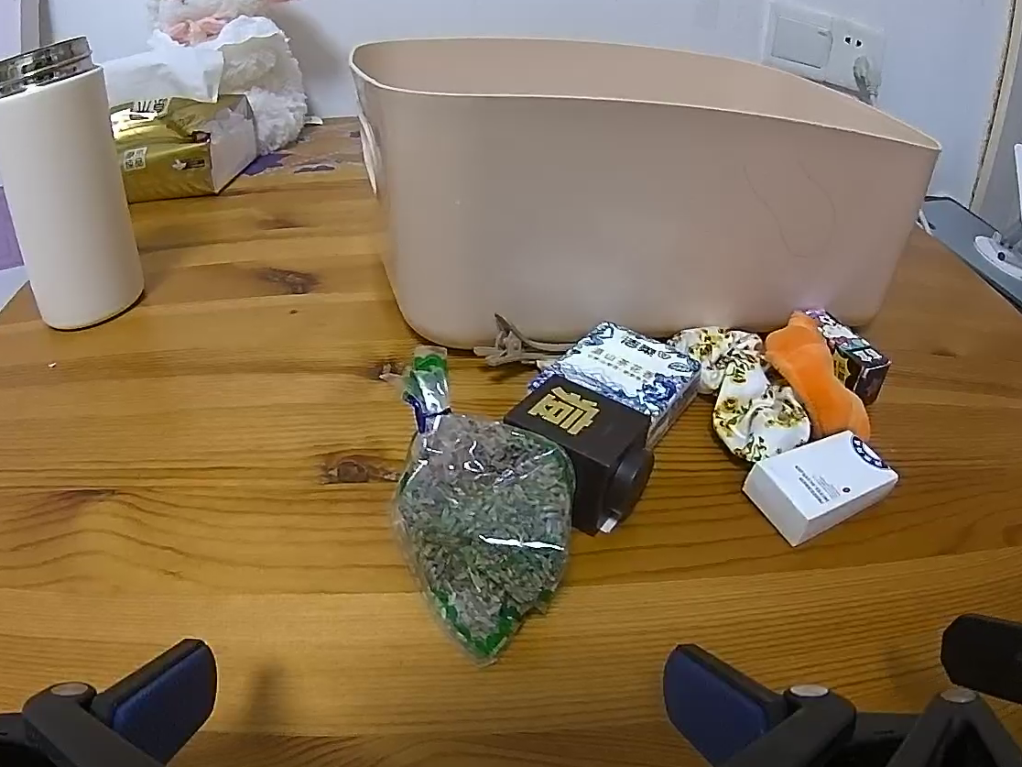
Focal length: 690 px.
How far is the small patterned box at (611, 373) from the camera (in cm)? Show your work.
Actual span ≈ 5.0 cm
Endpoints: (567, 352), (684, 408)
Span in pixels = √((684 − 567)² + (408 − 352)²) = 130 px
Depth = focal length × actual span / span in pixels = 690 × 5.0 / 130 = 26.5 cm
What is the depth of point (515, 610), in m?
0.18
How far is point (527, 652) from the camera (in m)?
0.19
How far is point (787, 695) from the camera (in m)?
0.10
